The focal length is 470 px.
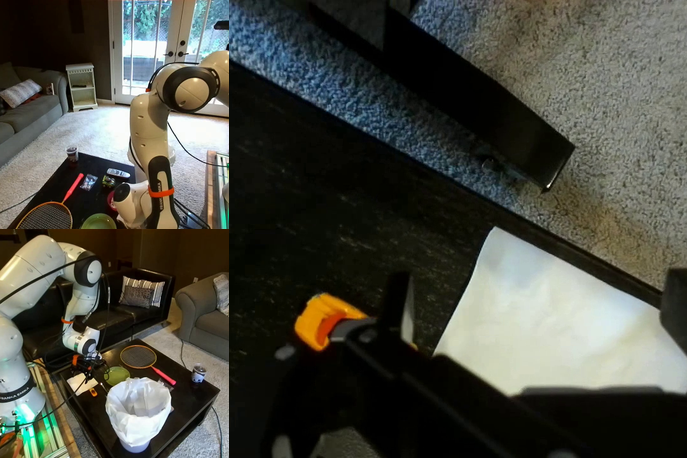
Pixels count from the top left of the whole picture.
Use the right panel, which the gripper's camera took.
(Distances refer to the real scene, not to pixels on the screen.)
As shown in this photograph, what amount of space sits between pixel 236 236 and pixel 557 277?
0.19 metres

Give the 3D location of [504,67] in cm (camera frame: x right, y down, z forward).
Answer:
(7.1, -24.6, 71.5)

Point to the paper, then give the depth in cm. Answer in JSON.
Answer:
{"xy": [550, 318], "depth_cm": 29.6}

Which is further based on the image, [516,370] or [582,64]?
[582,64]

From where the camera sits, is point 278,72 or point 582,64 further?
point 582,64

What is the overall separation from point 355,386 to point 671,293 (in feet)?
0.35

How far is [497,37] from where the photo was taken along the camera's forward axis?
2.342 ft

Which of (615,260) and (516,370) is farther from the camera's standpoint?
(615,260)

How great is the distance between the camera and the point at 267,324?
265mm

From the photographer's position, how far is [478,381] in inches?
3.59

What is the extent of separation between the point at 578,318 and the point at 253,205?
20.9 cm

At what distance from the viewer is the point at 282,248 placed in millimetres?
267

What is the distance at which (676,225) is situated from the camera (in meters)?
0.76

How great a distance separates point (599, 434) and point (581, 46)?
2.451ft

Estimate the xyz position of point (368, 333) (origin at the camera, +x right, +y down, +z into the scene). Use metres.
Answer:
(-0.022, 0.026, 0.115)

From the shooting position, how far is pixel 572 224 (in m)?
0.73

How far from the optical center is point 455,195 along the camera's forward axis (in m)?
0.29

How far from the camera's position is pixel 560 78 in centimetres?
72.9
